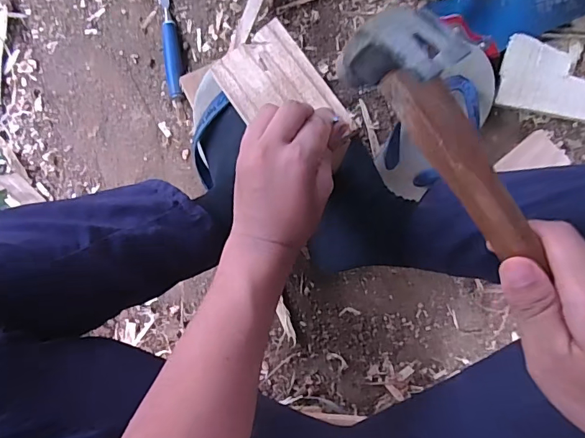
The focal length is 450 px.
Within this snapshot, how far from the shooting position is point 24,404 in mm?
233

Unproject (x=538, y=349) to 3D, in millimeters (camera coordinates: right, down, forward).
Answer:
(124, 67, 237)

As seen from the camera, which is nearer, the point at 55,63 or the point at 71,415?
the point at 71,415

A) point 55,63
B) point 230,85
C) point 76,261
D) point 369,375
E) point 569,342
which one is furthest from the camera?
point 55,63

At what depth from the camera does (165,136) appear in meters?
0.646

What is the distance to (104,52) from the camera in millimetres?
687

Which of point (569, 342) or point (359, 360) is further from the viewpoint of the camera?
point (359, 360)

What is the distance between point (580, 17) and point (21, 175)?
0.819 metres

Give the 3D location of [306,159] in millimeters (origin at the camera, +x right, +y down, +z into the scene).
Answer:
(9, -41, 317)

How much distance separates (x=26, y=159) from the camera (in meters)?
0.677

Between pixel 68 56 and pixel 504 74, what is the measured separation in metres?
0.645

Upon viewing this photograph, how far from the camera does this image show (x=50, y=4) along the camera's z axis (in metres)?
0.717

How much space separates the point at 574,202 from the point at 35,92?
74.0cm

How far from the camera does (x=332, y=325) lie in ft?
1.984

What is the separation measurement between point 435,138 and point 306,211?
0.117 m

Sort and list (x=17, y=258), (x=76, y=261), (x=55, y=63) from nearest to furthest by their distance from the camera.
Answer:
(x=17, y=258) < (x=76, y=261) < (x=55, y=63)

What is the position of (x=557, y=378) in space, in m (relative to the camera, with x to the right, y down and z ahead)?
(0.131, 0.080, 0.232)

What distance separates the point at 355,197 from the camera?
495 mm

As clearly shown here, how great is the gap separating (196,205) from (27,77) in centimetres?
49.2

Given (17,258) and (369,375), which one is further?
(369,375)

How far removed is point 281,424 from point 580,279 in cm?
27.5

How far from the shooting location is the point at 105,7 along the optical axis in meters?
0.690

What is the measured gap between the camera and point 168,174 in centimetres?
64.1
